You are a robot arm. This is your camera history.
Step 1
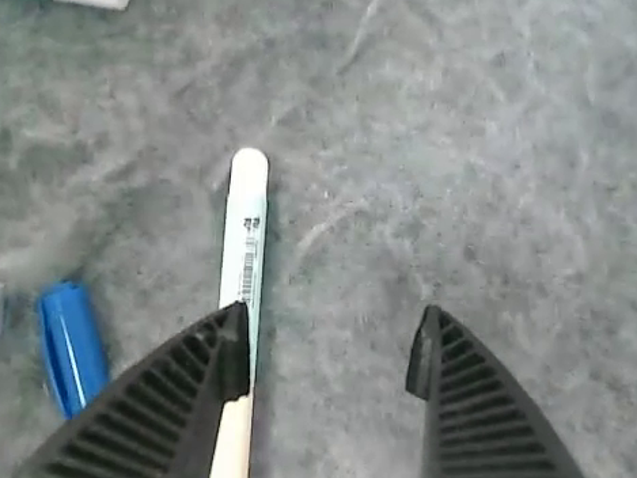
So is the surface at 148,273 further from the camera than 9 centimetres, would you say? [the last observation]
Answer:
Yes.
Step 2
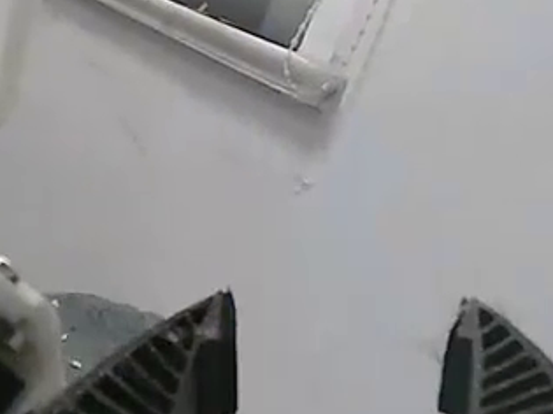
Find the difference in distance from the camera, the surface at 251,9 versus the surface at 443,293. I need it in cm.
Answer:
Approximately 15 centimetres.
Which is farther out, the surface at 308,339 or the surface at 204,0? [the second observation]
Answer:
The surface at 204,0.
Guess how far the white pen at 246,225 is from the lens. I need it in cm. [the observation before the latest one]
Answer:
Approximately 19 centimetres.
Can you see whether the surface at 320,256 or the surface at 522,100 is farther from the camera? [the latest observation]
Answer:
The surface at 320,256.
